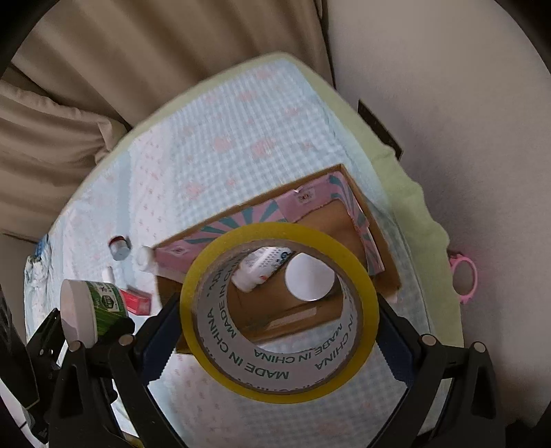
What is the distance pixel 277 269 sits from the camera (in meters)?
0.329

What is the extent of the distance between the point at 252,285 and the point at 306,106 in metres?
0.377

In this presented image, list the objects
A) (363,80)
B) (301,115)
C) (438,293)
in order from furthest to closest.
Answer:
(363,80) > (301,115) > (438,293)

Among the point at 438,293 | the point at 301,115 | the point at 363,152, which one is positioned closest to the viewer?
the point at 438,293

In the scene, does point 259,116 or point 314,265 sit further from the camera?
point 259,116

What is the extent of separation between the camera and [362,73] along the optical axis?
467mm

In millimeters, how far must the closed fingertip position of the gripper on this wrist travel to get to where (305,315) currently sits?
145

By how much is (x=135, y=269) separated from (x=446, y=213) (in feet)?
2.610

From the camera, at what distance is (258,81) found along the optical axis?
456mm

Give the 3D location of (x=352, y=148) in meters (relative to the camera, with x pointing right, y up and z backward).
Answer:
(0.142, 0.158, -0.348)

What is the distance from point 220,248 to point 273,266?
221 millimetres

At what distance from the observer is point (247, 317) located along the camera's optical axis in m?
0.327

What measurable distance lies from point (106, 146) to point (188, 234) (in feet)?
2.343

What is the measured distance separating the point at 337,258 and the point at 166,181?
0.491 metres

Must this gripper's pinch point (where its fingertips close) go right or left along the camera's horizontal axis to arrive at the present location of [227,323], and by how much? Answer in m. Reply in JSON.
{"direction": "left", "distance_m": 0.031}

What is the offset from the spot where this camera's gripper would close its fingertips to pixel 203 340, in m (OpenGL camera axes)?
(-0.038, -0.018, 0.036)

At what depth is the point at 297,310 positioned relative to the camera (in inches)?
11.37

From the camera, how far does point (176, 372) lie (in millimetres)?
336

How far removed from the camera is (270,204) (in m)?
0.280

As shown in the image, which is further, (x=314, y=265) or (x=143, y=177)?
(x=143, y=177)

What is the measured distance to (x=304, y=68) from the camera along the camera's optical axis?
44.8 centimetres

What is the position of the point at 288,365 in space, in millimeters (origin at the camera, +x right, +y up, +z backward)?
(8, -79, -109)

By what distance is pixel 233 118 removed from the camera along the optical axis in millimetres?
443

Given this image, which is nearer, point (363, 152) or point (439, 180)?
point (363, 152)

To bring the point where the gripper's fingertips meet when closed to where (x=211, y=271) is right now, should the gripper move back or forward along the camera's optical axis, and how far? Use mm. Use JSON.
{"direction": "back", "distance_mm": 38}

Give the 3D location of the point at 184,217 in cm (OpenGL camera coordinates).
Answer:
(-19.0, 3.3, -41.2)

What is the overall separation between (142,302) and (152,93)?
721mm
